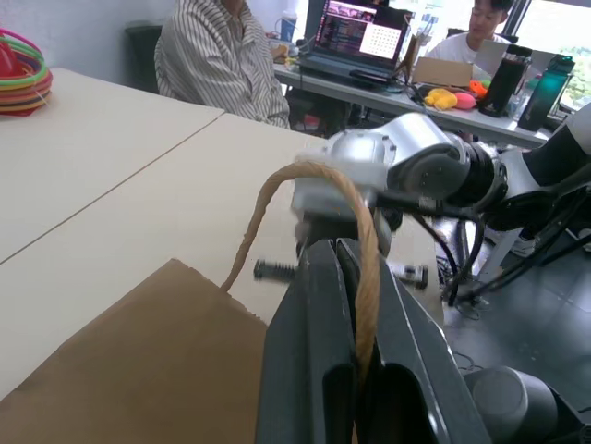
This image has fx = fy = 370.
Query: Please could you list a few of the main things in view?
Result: Paper bag, gripper, robot arm, table, laptop, bottles, people
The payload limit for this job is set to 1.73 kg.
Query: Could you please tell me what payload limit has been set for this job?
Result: 1.73 kg
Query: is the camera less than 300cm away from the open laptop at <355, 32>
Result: Yes
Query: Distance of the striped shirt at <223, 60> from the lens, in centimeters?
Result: 103.3cm
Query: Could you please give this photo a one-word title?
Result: Robotics
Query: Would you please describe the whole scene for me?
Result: A dark gripper holds the twisted handle of a brown paper bag over a pale tabletop, with a silver and black robot arm just beyond it. In the background, two people sit near a desk that holds a laptop, bottles and some colourful objects. Bright windows light the room from behind.
